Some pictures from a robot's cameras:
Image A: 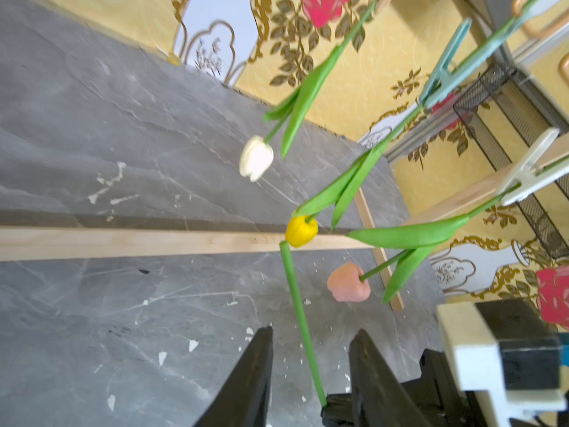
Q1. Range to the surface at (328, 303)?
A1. 39.6 centimeters

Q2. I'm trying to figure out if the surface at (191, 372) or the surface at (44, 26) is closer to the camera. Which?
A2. the surface at (191, 372)

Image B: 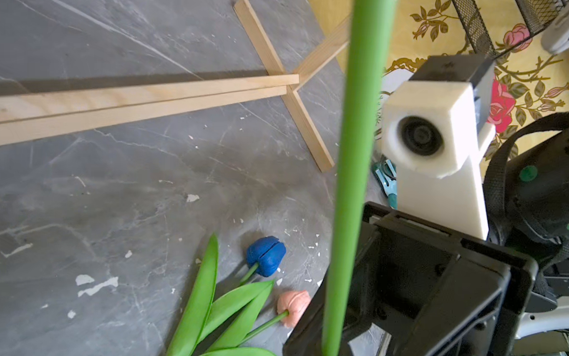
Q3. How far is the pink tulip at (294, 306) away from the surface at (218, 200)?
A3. 13.2 centimeters

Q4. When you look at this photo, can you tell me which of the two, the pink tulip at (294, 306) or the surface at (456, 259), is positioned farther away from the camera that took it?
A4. the pink tulip at (294, 306)

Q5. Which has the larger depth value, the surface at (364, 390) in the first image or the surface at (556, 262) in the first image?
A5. the surface at (556, 262) in the first image

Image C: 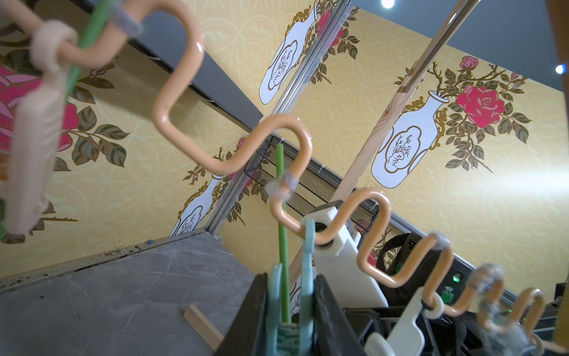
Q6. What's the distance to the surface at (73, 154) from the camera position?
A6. 29.5 centimeters

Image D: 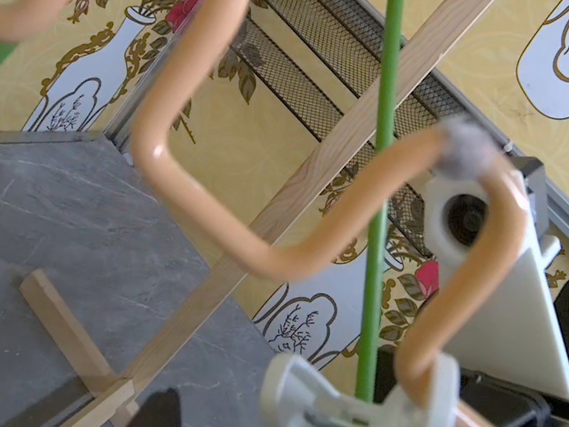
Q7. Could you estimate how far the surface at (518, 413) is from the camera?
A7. 15.4 centimeters

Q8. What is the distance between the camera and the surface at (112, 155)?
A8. 72.1 centimeters

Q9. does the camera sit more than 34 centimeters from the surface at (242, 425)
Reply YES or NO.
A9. YES

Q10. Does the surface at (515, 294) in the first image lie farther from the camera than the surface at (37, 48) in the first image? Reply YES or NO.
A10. YES

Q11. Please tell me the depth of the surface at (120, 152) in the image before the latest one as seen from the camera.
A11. 35.1 centimeters

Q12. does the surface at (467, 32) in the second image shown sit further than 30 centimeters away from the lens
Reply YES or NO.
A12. YES

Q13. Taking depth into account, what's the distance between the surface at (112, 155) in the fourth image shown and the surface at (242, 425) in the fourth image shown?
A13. 40.4 centimeters

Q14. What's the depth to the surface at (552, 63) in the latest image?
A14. 58.9 centimeters

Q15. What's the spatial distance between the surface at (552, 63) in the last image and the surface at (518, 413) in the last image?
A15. 56.7 centimeters

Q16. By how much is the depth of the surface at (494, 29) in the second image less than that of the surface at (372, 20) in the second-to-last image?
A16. 18.2 centimeters

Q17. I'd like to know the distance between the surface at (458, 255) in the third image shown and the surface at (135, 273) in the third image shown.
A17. 84.2 centimeters

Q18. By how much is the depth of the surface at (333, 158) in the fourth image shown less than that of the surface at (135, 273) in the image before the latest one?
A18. 7.0 centimeters

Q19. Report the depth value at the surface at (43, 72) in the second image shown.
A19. 25.1 centimeters

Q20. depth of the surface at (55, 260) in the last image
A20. 51.8 centimeters

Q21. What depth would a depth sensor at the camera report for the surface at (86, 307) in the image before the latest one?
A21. 31.6 centimeters

